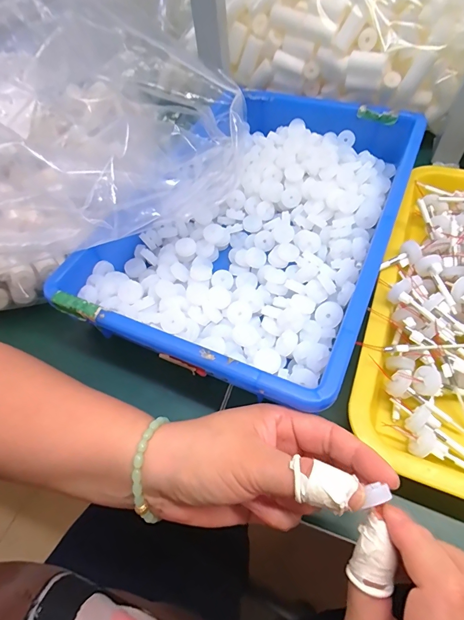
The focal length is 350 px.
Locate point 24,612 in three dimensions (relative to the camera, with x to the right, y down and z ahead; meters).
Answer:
(-0.124, 0.180, 0.209)

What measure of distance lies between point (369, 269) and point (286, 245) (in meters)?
0.094

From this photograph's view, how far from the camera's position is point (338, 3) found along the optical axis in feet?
1.261

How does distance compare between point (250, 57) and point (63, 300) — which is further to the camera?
point (250, 57)

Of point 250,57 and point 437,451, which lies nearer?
point 437,451

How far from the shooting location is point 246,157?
15.72 inches

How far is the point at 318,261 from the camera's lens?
33.1 centimetres

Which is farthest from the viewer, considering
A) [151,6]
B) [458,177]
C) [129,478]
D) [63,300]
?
[151,6]

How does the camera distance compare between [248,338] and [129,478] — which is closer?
[129,478]

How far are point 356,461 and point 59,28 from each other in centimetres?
41.8

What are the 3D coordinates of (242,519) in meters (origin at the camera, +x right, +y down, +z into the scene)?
(0.007, 0.133, 0.224)

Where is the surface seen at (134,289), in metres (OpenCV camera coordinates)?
(-0.087, -0.019, 0.312)

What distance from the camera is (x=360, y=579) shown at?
0.171m

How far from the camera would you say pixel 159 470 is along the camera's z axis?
200mm

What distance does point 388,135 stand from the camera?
16.02 inches

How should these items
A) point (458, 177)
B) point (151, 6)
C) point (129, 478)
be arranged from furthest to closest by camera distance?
point (151, 6) > point (458, 177) > point (129, 478)

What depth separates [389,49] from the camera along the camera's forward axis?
38.1 centimetres

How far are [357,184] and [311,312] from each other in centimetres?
15.8

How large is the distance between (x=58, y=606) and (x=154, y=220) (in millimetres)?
317

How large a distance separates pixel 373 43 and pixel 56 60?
337mm

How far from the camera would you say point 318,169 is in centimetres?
38.0

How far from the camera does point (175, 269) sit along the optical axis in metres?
0.340

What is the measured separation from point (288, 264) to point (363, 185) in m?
0.115
